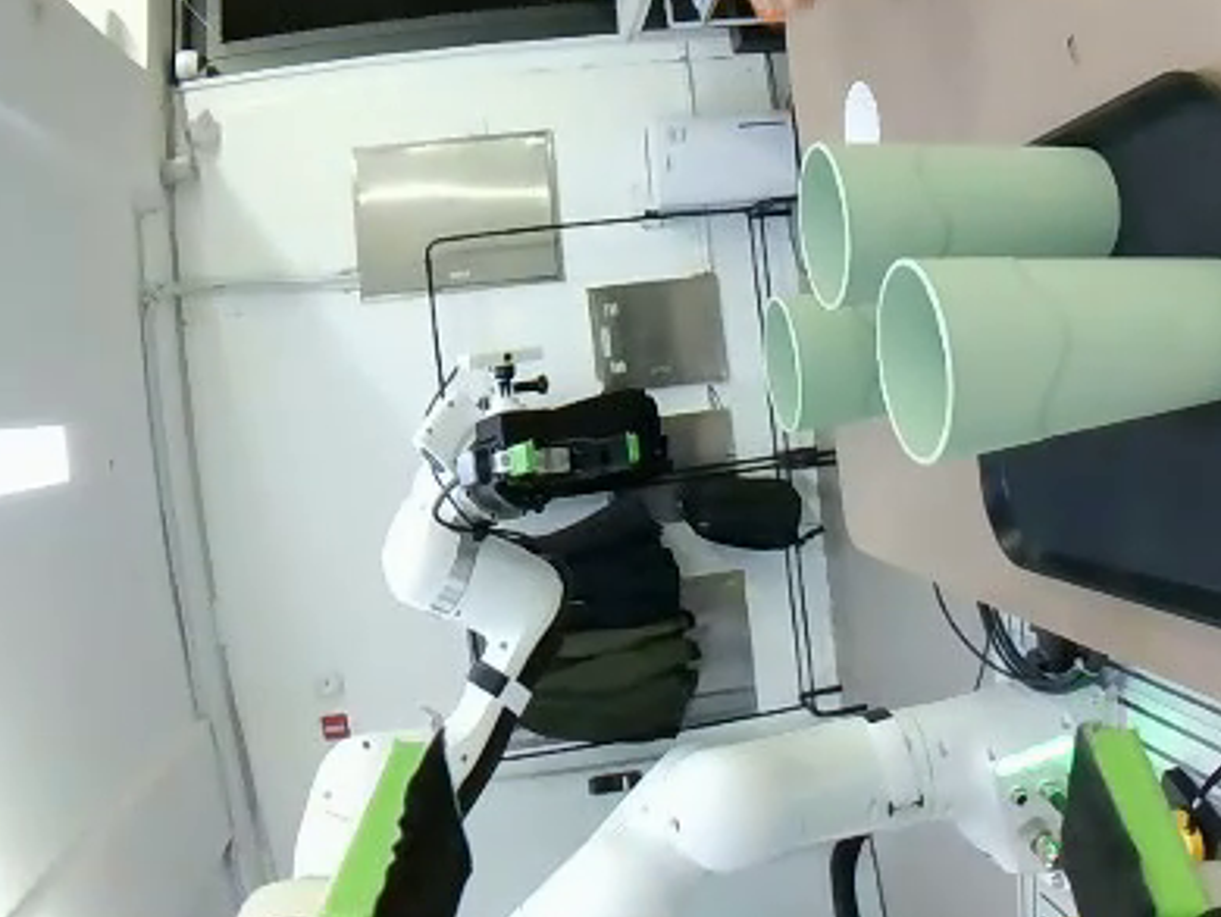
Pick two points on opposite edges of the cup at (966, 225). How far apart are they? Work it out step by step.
Real span ≈ 17.3 cm
Edge pixels: (799, 225), (1119, 225)
Span in pixels = 1119 - 799 = 320 px
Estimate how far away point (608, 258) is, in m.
4.250
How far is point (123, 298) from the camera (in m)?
3.359
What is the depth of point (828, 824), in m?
0.940
